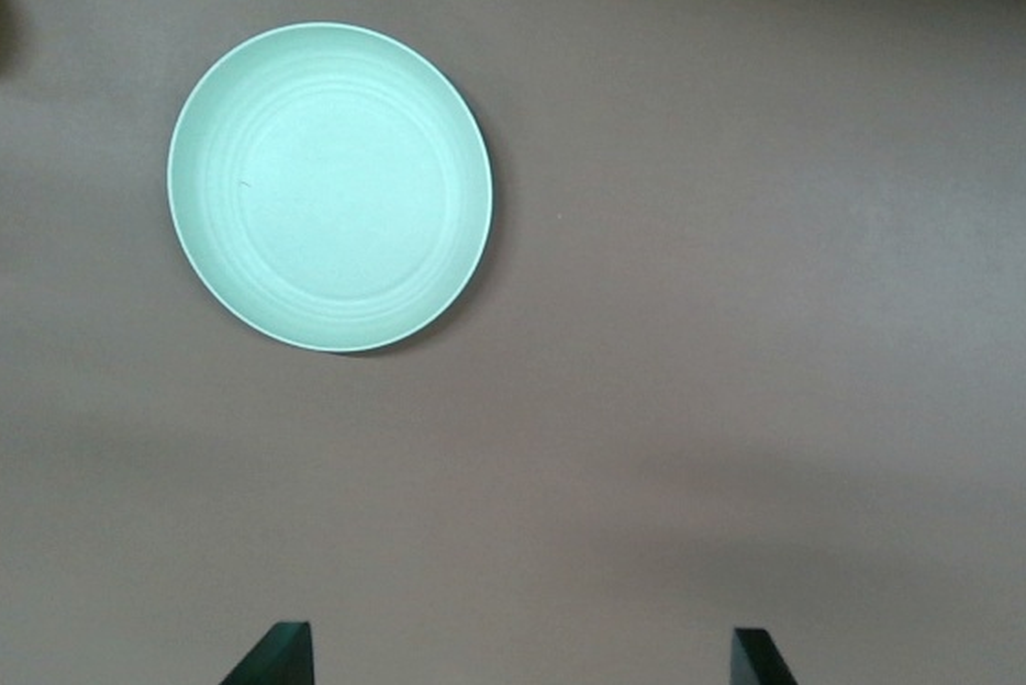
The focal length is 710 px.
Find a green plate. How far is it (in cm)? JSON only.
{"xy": [333, 182], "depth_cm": 52.3}
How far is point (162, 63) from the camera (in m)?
0.508
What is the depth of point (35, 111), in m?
0.508
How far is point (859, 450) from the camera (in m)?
0.579
